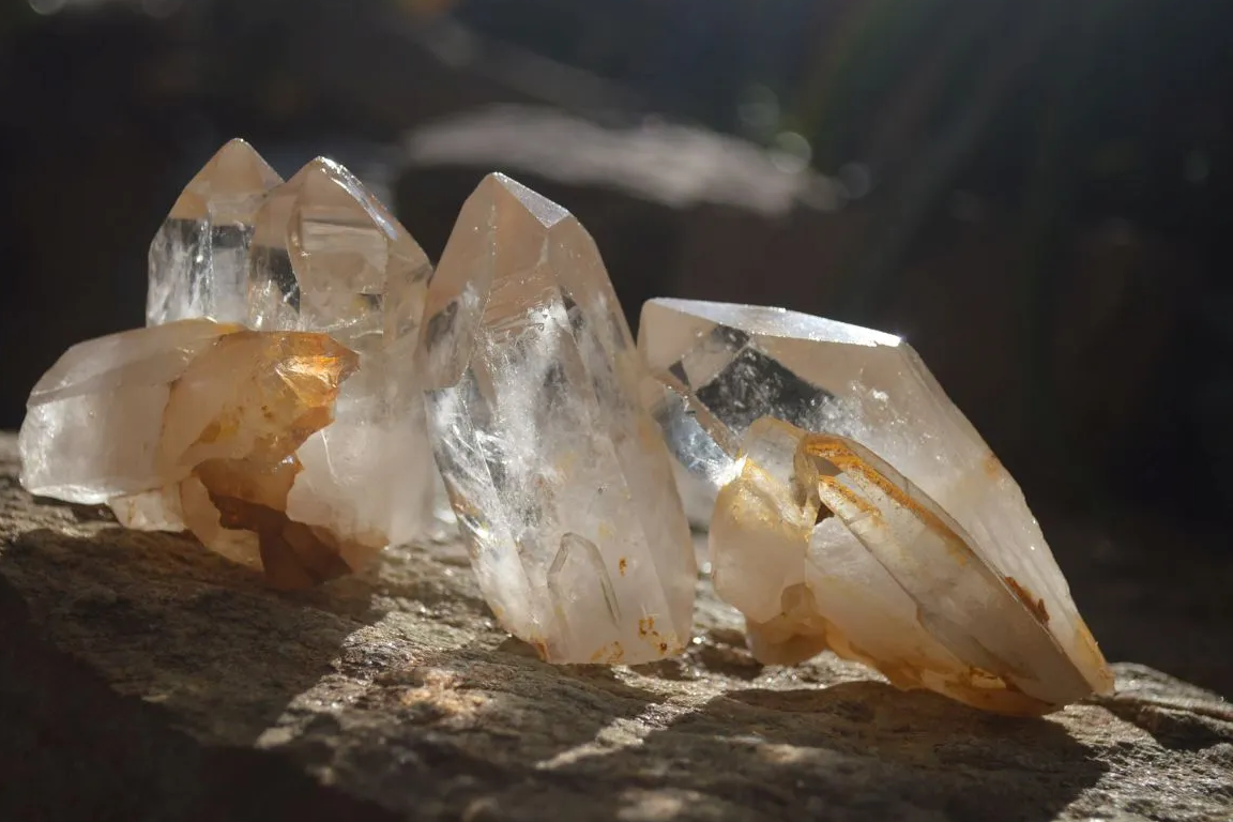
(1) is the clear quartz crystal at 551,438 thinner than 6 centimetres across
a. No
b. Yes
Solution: b. Yes
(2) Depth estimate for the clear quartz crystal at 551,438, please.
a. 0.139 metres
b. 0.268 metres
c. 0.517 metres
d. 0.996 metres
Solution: b. 0.268 metres
